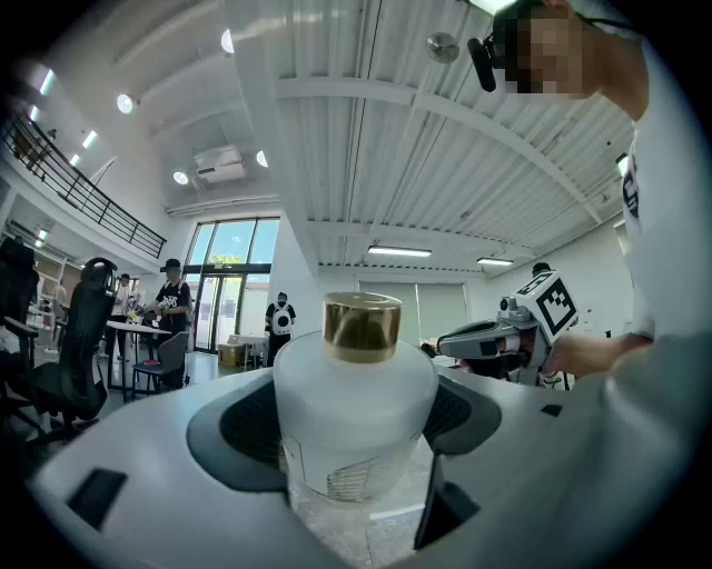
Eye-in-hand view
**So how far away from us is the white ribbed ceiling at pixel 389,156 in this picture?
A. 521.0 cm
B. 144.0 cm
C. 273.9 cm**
B. 144.0 cm

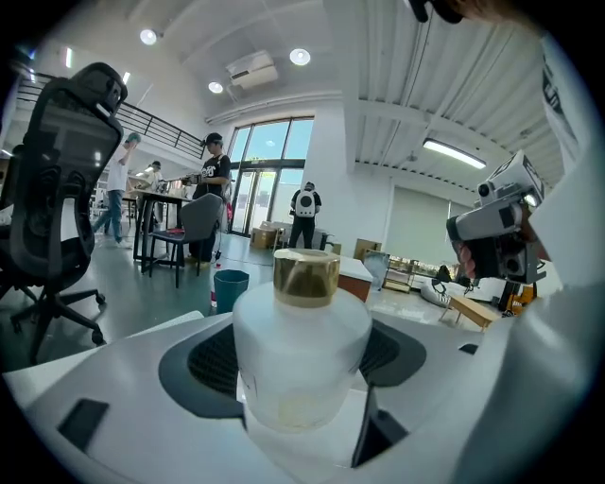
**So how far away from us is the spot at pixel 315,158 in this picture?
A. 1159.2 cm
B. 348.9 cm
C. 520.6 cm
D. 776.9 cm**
B. 348.9 cm

